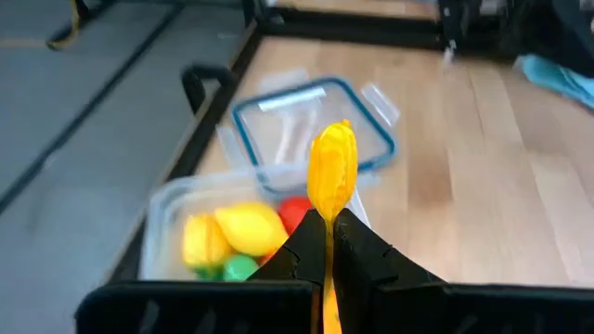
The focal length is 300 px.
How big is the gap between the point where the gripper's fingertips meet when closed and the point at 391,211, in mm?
222

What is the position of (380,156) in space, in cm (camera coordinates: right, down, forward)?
(9.2, -1.6, 34.6)

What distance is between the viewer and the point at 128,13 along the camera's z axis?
2.37 meters

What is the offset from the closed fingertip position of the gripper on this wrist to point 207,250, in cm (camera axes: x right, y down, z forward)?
(-8.5, 4.7, 13.5)

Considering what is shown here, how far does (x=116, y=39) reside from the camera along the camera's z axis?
214.4 cm

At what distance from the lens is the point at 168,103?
1.73 meters

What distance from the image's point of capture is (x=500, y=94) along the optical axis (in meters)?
0.42

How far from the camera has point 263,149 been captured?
361 millimetres

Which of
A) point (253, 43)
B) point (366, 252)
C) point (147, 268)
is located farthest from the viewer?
point (253, 43)

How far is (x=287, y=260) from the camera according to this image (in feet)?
0.22

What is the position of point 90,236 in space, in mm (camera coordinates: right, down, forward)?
(-873, 275, 1241)

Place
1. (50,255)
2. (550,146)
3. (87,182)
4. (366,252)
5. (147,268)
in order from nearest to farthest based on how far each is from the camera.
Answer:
(366,252) → (147,268) → (550,146) → (50,255) → (87,182)

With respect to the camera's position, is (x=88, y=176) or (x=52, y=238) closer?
(x=52, y=238)

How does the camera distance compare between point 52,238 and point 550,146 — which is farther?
point 52,238

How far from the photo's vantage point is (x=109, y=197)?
1352 mm

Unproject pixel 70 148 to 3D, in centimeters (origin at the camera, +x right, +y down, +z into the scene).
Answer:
(-118.5, -11.0, 153.4)

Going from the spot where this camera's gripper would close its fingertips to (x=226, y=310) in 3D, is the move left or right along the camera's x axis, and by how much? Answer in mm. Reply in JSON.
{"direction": "left", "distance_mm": 19}

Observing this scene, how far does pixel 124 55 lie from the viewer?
2022 millimetres

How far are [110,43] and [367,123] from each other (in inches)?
94.66

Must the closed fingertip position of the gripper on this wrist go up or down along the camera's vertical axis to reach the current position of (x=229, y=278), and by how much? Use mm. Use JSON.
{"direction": "down", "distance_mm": 64}

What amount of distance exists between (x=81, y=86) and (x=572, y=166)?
7.501ft

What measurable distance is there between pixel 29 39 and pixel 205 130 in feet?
8.93

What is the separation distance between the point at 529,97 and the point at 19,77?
2.62 meters

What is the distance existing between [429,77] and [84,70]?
2229 mm

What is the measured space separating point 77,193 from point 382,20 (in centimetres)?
148.7

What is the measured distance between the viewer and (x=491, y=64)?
466mm

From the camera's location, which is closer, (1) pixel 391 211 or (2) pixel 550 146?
(1) pixel 391 211
